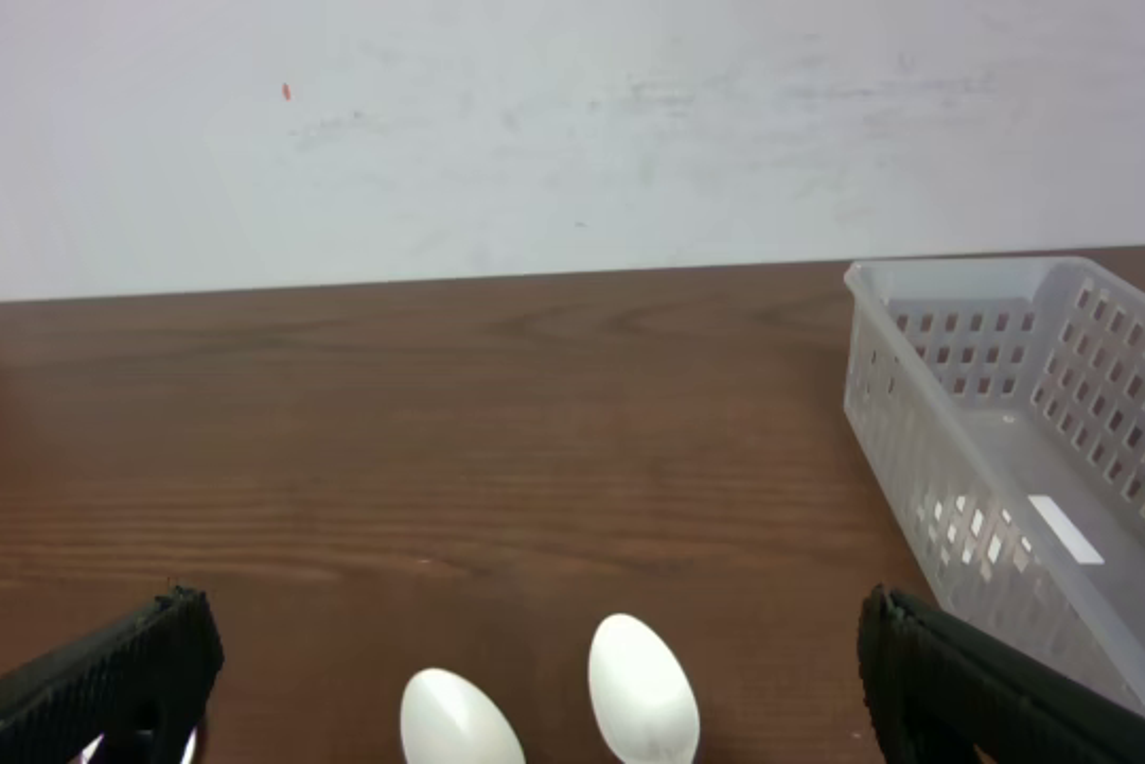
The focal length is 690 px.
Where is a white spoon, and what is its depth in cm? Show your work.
Pixel: (639, 682)
Opposite edges: (590, 688), (690, 688)
Size in the image = 690 − 590 = 100 px
Physical size ≈ 3.7 cm
Distance = focal length × physical size ÷ size in the image = 690 × 3.7 ÷ 100 = 25.5 cm
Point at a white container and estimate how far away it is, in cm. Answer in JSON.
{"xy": [1025, 402], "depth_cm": 39.4}
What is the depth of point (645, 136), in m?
0.547
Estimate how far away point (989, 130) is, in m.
0.541
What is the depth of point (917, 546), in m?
0.313
